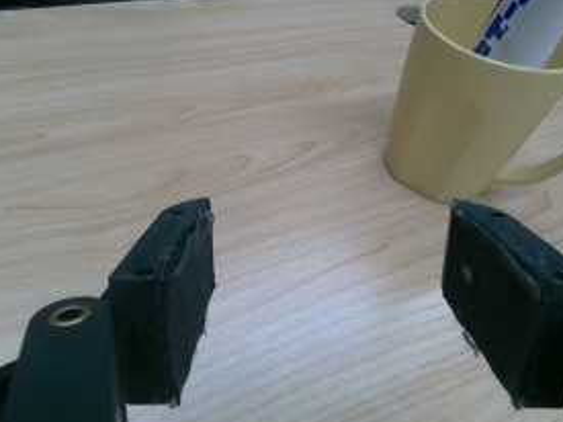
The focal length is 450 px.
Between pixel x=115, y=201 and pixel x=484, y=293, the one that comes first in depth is pixel x=484, y=293.
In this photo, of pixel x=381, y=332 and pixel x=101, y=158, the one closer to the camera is pixel x=381, y=332.
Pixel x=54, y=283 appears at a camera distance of 21.6 cm.
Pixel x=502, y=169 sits 26.8 cm from the camera.
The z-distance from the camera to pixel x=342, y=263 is 24.4 cm.
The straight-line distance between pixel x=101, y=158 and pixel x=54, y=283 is 9.0 cm.
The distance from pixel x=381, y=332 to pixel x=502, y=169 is 13.0 cm.
